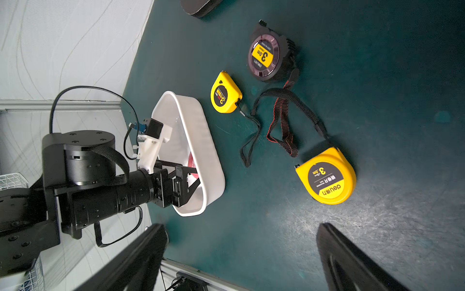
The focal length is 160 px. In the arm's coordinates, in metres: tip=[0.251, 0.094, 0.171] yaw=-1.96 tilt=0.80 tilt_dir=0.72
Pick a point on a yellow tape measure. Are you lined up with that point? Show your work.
Yellow tape measure: at (327, 174)
Where the gripper would land, going straight down: (316, 175)
Gap right in the image ≈ 0.011 m
Gap up in the image ≈ 0.004 m
Image right, in the arm's axes = (cos(yaw), sin(yaw)) = (cos(-1.96), sin(-1.96)) = (-0.379, -0.925)
Image up, in the arm's axes = (-sin(yaw), cos(yaw)) = (0.925, -0.379)
Move = gap right × image right + gap up × image up = 0.011 × (-0.379, -0.925) + 0.004 × (0.925, -0.379) = (0.000, -0.012) m
Target = tip + move = (0.251, 0.094) + (0.000, -0.012) = (0.251, 0.082) m
Length of the move = √(0.000² + (-0.012)²) = 0.012 m
Lined up (within 0.02 m)? 0.012 < 0.02, so yes
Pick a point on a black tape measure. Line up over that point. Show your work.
Black tape measure: at (273, 50)
Where the gripper would land, going straight down: (316, 175)
Gap right in the image ≈ -0.055 m
Gap up in the image ≈ 0.141 m
Image right, in the arm's axes = (cos(yaw), sin(yaw)) = (cos(-1.96), sin(-1.96)) = (-0.379, -0.925)
Image up, in the arm's axes = (-sin(yaw), cos(yaw)) = (0.925, -0.379)
Move = gap right × image right + gap up × image up = -0.055 × (-0.379, -0.925) + 0.141 × (0.925, -0.379) = (0.151, -0.003) m
Target = tip + move = (0.251, 0.094) + (0.151, -0.003) = (0.402, 0.091) m
Length of the move = √(0.151² + (-0.003)²) = 0.151 m
Already lined up (within 0.02 m)? 0.151 ≥ 0.02, so no
